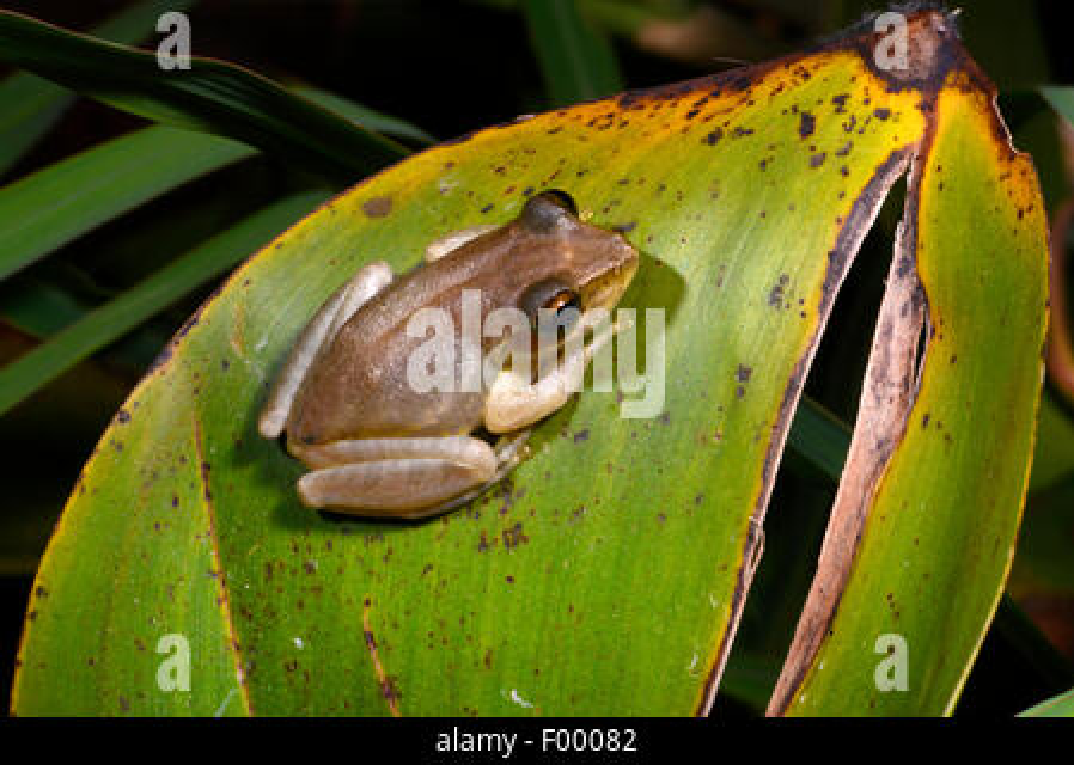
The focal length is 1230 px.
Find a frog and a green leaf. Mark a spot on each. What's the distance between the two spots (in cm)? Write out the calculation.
Frog: at (441, 429), depth ≈ 10.7 cm
Green leaf: at (587, 479), depth ≈ 9.0 cm
Difference across the image ≈ 1.2 cm
Depth difference = 10.7 − 9.0 = 1.7 cm
Total distance = √(difference across the image² + depth difference²) = √(1.2² + 1.7²) = 2.1 cm
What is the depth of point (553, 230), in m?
0.10
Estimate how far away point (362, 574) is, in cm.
9.4
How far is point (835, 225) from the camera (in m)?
0.09
